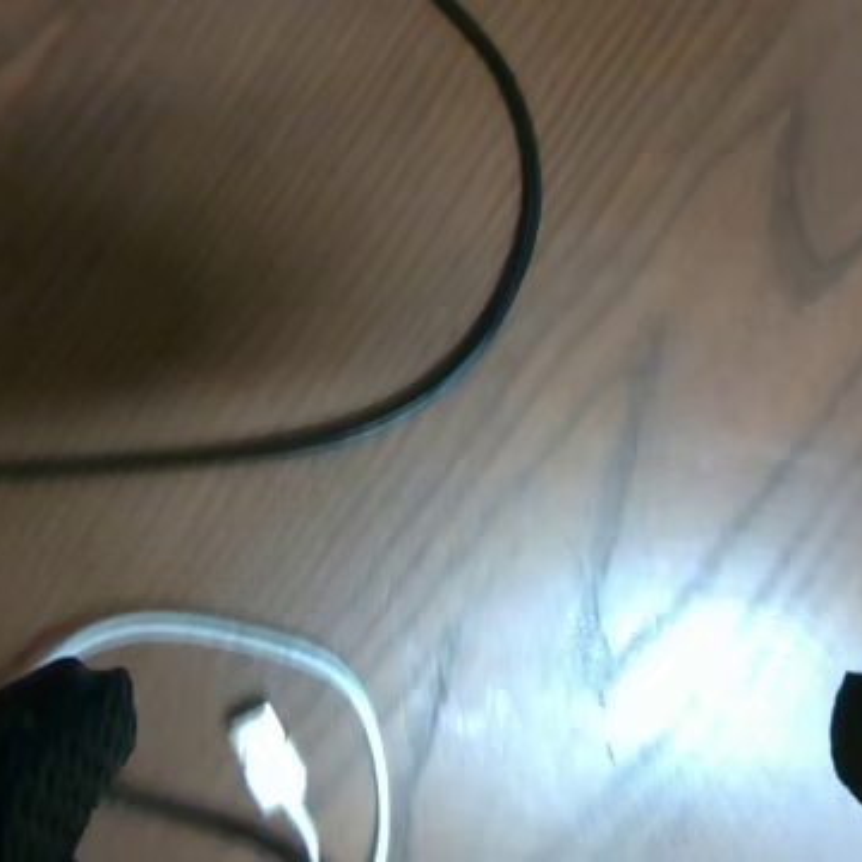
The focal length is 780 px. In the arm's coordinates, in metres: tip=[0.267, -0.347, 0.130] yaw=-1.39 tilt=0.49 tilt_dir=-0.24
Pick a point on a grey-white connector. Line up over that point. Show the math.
Grey-white connector: at (257, 733)
Where the gripper would land: (390, 542)
Error right in the image ~ -0.036 m
Error up in the image ~ -0.053 m
Image right, in the arm's axes = (cos(yaw), sin(yaw)) = (cos(-1.39), sin(-1.39)) = (0.180, -0.984)
Image up, in the arm's axes = (-sin(yaw), cos(yaw)) = (0.984, 0.180)
Move = error right * image right + error up * image up = -0.036 * (0.180, -0.984) + (-0.053) * (0.984, 0.180) = (-0.059, 0.026) m
Target = tip + move = (0.267, -0.347) + (-0.059, 0.026) = (0.208, -0.321) m
Length of the move = sqrt((-0.059)**2 + 0.026**2) = 0.064 m
Lined up before the move (within 0.02 m)? 0.064 >= 0.02, so no
